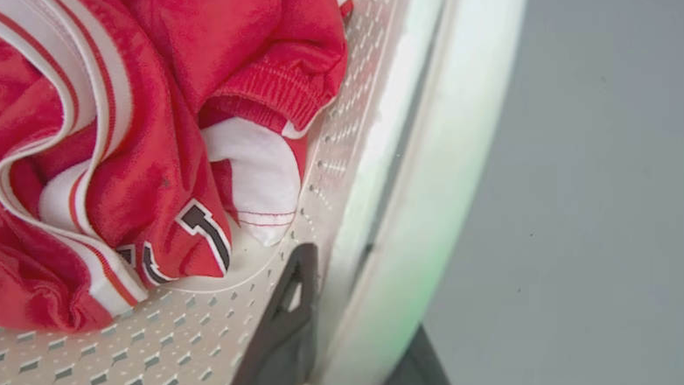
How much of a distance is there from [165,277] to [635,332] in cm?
44.6

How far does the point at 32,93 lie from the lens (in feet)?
0.507

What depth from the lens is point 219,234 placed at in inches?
7.65

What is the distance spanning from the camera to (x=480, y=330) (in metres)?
0.409

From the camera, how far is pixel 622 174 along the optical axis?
0.423 meters

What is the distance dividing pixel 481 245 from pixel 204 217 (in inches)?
11.78

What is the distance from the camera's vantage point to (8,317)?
15.5cm

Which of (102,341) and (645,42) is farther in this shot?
(645,42)

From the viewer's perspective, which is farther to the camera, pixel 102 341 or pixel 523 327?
pixel 523 327

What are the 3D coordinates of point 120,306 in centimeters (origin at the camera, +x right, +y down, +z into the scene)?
(-9.2, 4.7, 17.2)

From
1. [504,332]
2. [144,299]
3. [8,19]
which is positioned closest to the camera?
[8,19]

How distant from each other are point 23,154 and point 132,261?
0.193ft

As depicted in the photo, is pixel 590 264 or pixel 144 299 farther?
pixel 590 264

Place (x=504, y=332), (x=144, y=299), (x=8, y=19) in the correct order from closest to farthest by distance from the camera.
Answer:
(x=8, y=19) < (x=144, y=299) < (x=504, y=332)

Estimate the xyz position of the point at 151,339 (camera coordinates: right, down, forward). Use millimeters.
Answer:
(-79, 61, 171)

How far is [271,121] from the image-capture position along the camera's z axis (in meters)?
0.205

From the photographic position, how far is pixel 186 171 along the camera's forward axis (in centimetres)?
18.7

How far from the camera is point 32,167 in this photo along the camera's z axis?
0.165 metres

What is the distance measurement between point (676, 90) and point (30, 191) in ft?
1.742

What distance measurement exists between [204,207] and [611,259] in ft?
1.319

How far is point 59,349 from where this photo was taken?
0.161 metres

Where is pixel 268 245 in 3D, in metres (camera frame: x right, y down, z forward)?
(-0.037, 0.027, 0.215)

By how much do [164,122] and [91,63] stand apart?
1.31 inches
